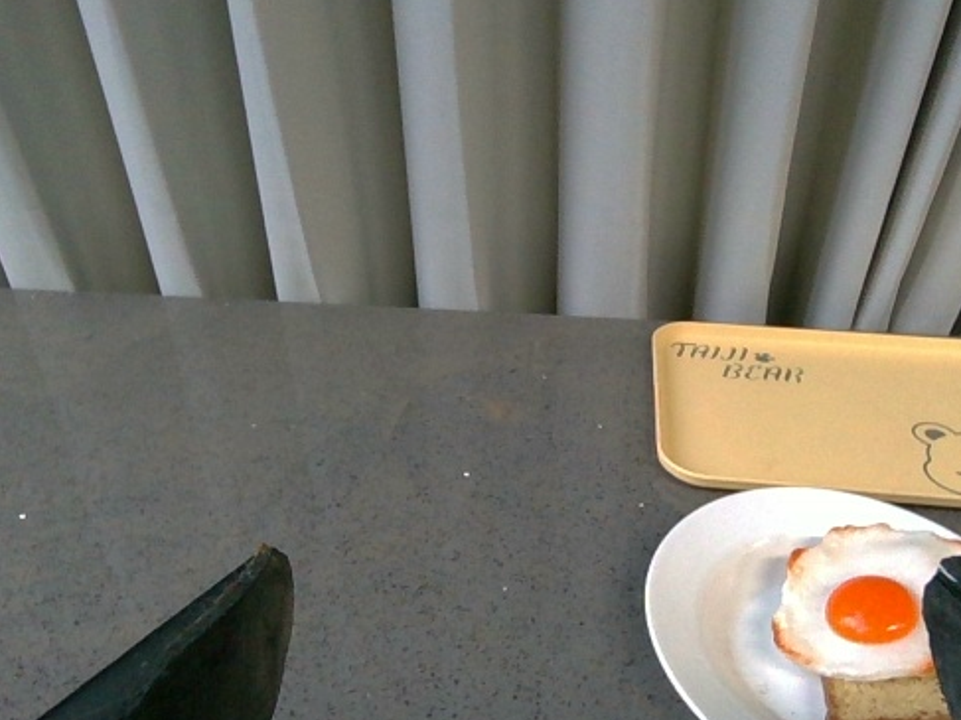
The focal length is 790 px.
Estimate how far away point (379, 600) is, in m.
0.42
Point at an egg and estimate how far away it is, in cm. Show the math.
Position in the image: (845, 622)
Endpoints: (851, 677), (892, 529)
Apparent span = sqrt((892 - 851)^2 + (677 - 529)^2) = 154 px
Real span ≈ 7.5 cm
Depth = focal length * real span / apparent span = 790 * 7.5 / 154 = 38.5 cm
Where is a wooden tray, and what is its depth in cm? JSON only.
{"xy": [898, 419], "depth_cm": 58.7}
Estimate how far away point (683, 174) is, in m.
0.67
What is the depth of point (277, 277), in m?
0.73
